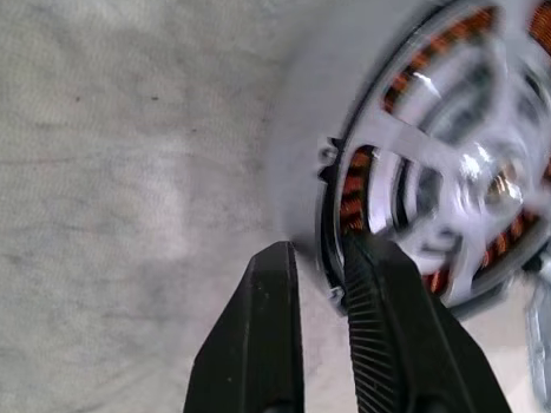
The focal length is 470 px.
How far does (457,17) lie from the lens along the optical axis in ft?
0.31

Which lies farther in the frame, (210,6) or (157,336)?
(157,336)

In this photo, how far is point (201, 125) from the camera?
0.10 meters

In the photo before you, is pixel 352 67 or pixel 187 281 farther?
pixel 187 281

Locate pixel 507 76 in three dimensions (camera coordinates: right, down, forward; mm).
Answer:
(51, -29, 102)

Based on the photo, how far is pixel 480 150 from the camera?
105 millimetres

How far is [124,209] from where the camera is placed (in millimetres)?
104

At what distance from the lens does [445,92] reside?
0.328 ft

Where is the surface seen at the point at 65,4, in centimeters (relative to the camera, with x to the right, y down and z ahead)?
(-3.8, -3.6, 8.3)

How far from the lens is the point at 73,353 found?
11.4 cm

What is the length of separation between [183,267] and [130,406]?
0.153ft

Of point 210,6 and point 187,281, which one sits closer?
point 210,6

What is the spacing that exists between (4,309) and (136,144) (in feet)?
0.15

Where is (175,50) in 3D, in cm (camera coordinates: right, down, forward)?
(-2.1, -3.2, 9.6)

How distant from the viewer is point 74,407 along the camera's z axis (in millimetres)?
120

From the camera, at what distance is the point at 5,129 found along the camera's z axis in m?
0.09

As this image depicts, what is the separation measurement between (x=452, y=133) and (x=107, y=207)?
7.7 cm

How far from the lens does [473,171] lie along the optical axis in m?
0.11

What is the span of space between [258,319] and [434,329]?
0.083ft

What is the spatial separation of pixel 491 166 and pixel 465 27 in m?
0.03
